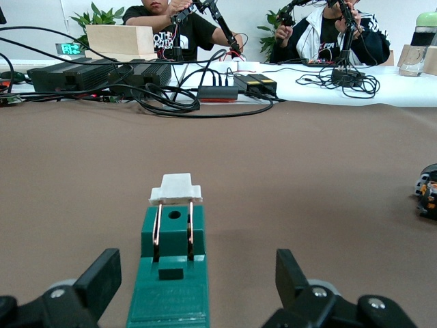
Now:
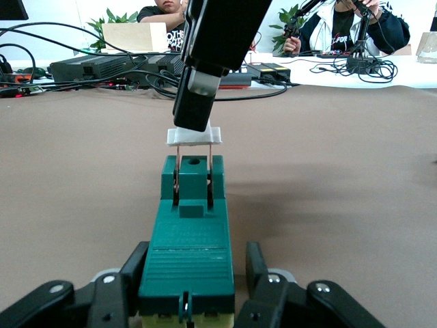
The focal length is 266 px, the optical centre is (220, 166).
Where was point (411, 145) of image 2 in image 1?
[390, 176]
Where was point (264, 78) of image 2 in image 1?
[250, 92]
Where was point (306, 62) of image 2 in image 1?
[292, 71]
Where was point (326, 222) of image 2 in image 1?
[307, 268]
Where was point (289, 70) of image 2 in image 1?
[275, 83]
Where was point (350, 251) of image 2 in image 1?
hidden
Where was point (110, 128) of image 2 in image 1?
[92, 149]
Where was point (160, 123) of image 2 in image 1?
[145, 143]
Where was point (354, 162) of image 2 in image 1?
[335, 195]
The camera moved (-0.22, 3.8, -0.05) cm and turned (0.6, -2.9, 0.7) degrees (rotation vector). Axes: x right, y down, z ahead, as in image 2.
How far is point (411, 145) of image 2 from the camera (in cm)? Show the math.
In image 1: (390, 176)
Lens distortion: small
With the camera's turn undone = (390, 176) rotated by (-0.6, 2.9, -0.7) degrees = (410, 177)
Shift in y = 177 − 145 = 32 px
Pixels from centre = 177 − 166 = 11 px
Depth = (focal length × move down − pixels from centre × move ahead) ÷ shift = (266 × 3.8 − 11 × (-0.05)) ÷ 32 = (1010.8 − (-0.55)) ÷ 32 = 1011.35 ÷ 32 = 31.6 cm
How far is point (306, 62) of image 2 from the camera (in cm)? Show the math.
In image 1: (292, 71)
Lens distortion: small
With the camera's turn undone = (292, 71) rotated by (-0.6, 2.9, -0.7) degrees = (305, 72)
Shift in y = 72 − 62 = 10 px
Pixels from centre = 72 − 166 = -94 px
Depth = (focal length × move down − pixels from centre × move ahead) ÷ shift = (266 × 3.8 − (-94) × (-0.05)) ÷ 10 = (1010.8 − 4.7) ÷ 10 = 1006.1 ÷ 10 = 100.6 cm
